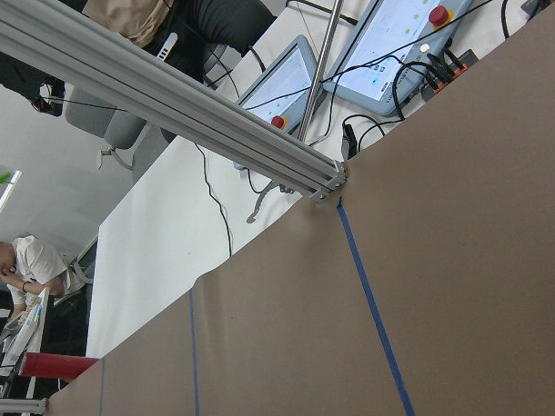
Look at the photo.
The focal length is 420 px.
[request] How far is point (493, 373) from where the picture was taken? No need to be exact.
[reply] 41 cm.
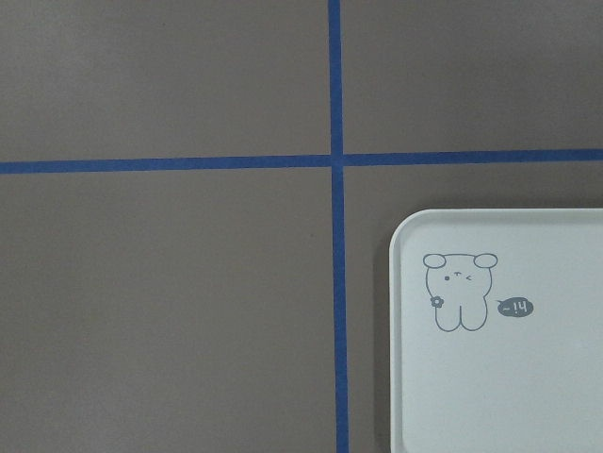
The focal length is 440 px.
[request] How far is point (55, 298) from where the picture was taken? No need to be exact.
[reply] 37 cm.
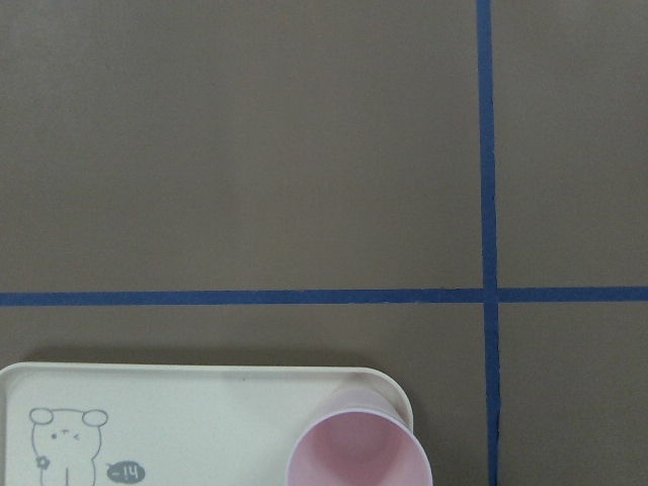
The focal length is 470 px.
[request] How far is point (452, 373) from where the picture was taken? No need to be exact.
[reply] 33 cm.
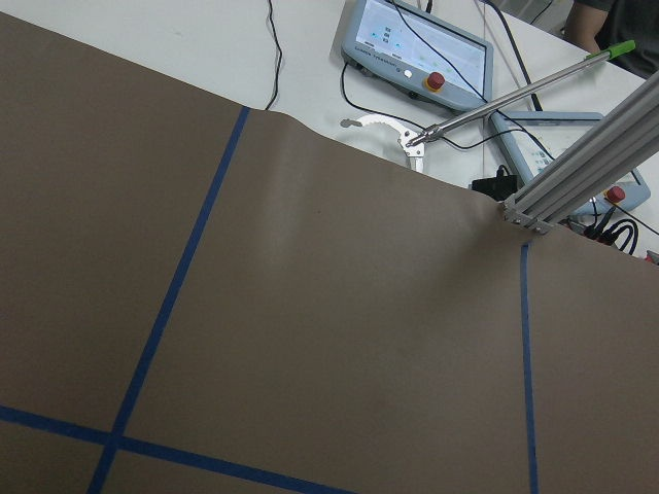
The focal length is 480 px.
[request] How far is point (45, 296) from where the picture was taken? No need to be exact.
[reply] 42 cm.
